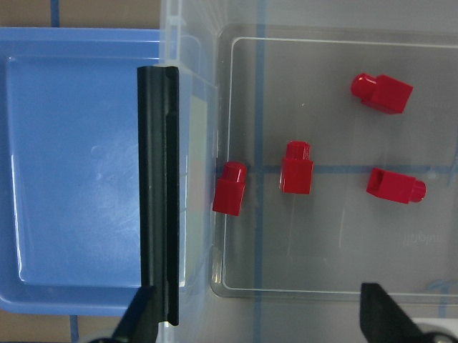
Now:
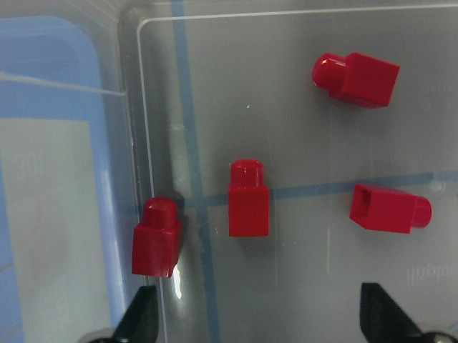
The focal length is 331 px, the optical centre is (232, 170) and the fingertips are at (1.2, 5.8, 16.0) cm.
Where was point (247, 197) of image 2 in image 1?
[297, 166]
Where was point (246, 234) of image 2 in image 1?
[294, 191]
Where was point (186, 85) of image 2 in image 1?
[260, 85]
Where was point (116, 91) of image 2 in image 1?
[213, 85]
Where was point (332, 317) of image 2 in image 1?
[345, 263]
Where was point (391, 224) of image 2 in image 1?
[395, 195]
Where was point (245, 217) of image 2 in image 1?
[295, 179]
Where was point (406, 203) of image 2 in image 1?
[407, 183]
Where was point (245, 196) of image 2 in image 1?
[295, 165]
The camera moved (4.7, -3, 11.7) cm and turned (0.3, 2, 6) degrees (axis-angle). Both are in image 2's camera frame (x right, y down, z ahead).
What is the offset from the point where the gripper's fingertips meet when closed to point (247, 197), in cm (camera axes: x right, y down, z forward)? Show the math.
Same point in image 1: (297, 166)
Lens distortion: small
Corrected for the turn = (297, 166) rotated by (-0.3, -2, -6) degrees = (284, 162)
Disparity in x = 284 - 247 = 37 px
Pixels from centre = 284 - 232 = 52 px
Depth = (focal length * move right - pixels from centre * move ahead) / disparity = (331 * 4.7 - 52 * 11.7) / 37 = (1555.7 - 608.4) / 37 = 947.3 / 37 = 25.6 cm
Right of the camera = (x - centre x) * depth / focal length = (247 - 232) * 25.6 / 331 = 1.2 cm
Down from the camera = (y - centre y) * depth / focal length = (197 - 170) * 25.6 / 331 = 2.1 cm
Offset = (right, down, depth) - fingertips = (1.2, 2.1, 25.6) - (1.2, 5.8, 16.0) = (0.0, -3.7, 9.6) cm
Is that point where the fingertips would close? no
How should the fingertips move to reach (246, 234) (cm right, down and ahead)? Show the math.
Same point in image 1: (294, 191)
Lens distortion: small
Corrected for the turn = (294, 191) rotated by (-0.3, -2, -6) degrees = (284, 187)
Disparity in y = 187 - 234 = -47 px
Pixels from centre = 187 - 170 = 17 px
Depth = (focal length * move down - pixels from centre * move ahead) / disparity = (331 * (-3) - 17 * 11.7) / (-47) = (-993 - 198.9) / (-47) = -1191.9 / (-47) = 25.4 cm
Right of the camera = (x - centre x) * depth / focal length = (246 - 232) * 25.4 / 331 = 1.1 cm
Down from the camera = (y - centre y) * depth / focal length = (234 - 170) * 25.4 / 331 = 4.9 cm
Offset = (right, down, depth) - fingertips = (1.1, 4.9, 25.4) - (1.2, 5.8, 16.0) = (-0.1, -0.9, 9.4) cm
Is that point where the fingertips would close? no
